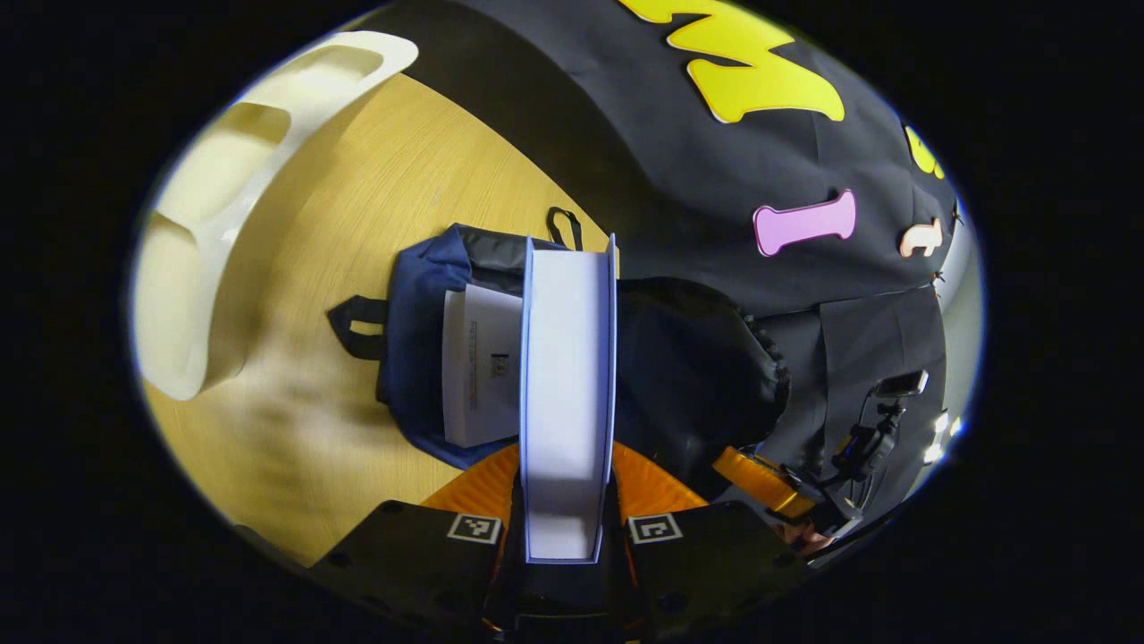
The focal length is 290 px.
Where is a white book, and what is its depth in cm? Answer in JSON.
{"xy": [569, 278], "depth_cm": 12.7}
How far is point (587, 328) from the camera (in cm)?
12.2
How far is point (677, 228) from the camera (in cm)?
56.9
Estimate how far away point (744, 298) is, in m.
0.680
